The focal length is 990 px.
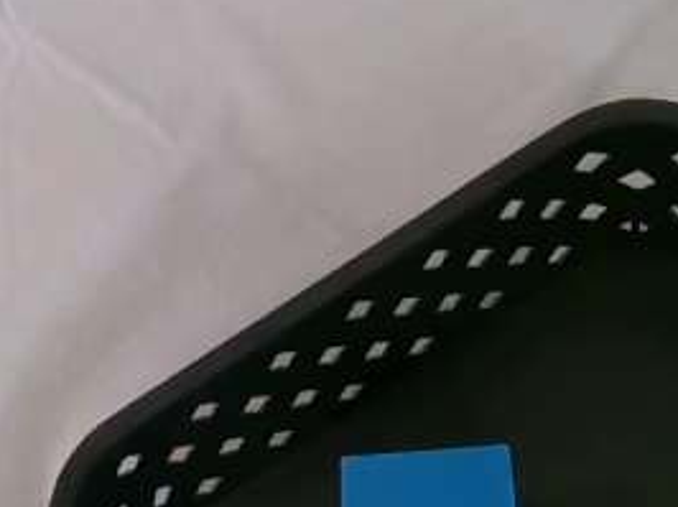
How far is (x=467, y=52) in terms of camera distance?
1.188ft

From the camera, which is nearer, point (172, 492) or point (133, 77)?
point (172, 492)

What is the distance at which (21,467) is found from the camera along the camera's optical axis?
12.21 inches

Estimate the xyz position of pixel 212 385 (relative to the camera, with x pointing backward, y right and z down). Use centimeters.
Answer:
(-24.9, -3.2, 3.4)

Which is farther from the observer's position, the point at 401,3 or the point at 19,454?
the point at 401,3

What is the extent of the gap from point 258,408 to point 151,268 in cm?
9.2

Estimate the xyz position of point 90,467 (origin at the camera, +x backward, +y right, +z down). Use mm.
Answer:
(-238, -62, 53)

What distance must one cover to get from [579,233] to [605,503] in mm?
78

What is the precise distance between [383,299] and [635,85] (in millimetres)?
132

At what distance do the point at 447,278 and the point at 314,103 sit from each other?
117 mm

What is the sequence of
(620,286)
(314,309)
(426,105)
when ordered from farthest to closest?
(426,105) > (620,286) > (314,309)

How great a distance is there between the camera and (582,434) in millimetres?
278

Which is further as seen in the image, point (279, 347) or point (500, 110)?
point (500, 110)

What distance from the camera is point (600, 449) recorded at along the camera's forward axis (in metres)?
0.275

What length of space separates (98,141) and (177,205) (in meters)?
0.051

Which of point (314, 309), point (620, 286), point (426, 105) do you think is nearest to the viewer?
point (314, 309)

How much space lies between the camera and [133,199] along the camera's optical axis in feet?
1.178

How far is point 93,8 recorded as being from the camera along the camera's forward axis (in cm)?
42.1

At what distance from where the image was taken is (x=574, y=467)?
0.897 ft

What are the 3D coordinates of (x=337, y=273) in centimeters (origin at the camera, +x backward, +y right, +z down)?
(-25.3, -0.1, 0.5)

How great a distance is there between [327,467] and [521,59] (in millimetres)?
161

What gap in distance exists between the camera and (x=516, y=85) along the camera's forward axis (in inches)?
13.75

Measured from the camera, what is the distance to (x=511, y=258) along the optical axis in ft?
0.938
